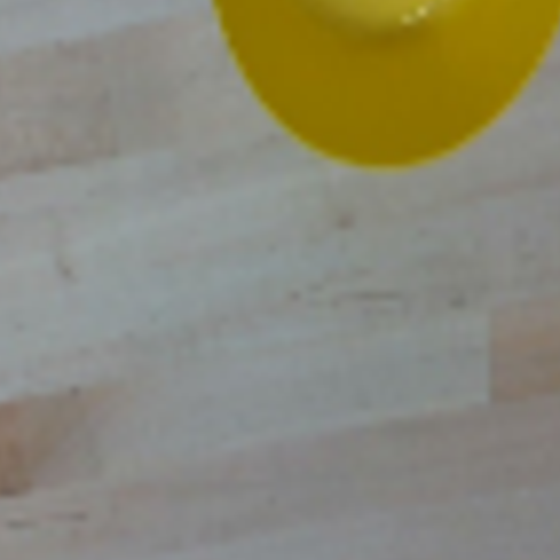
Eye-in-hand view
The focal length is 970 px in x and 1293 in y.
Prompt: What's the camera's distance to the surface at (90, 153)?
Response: 14.0 inches

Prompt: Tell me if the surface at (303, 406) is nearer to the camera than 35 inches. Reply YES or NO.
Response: YES

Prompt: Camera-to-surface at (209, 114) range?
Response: 13.8 inches

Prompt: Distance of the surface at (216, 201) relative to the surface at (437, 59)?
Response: 3.6 inches

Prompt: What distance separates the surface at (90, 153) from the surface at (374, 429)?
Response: 5.7 inches

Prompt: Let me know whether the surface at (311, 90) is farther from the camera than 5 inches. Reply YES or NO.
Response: YES

